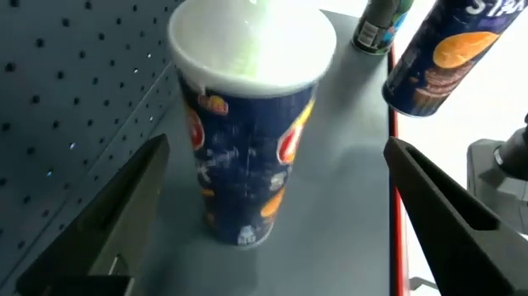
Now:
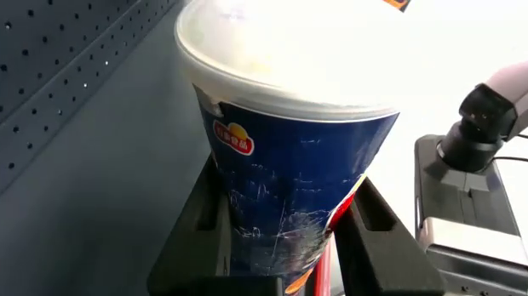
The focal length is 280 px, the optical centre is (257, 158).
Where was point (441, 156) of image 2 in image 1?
[499, 163]
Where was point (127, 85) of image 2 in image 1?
hidden
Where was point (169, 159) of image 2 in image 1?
hidden
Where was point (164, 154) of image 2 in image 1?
hidden
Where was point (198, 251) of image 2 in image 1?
on the gripper
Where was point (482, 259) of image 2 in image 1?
out of view
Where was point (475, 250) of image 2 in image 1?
out of view
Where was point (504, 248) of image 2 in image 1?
out of view
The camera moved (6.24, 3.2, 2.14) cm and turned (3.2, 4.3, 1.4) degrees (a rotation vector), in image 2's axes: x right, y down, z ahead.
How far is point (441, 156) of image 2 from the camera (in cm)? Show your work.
Match in image 1: (499, 163)
Lens distortion: small
Without the rotation = (499, 163) rotated by (-3.2, -4.3, -1.4) degrees = (465, 173)
Shift in x = 465 − 441 = 24 px
Pixels from centre = 465 − 257 = 208 px
Depth = (focal length × move right − pixels from centre × move ahead) ÷ shift = (280 × 6.24 − 208 × 2.14) ÷ 24 = (1747.2 − 445.12) ÷ 24 = 1302.08 ÷ 24 = 54.3 cm
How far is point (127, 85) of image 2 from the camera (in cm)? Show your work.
Match in image 1: hidden, so can't triangulate
Depth ≈ 36.2 cm
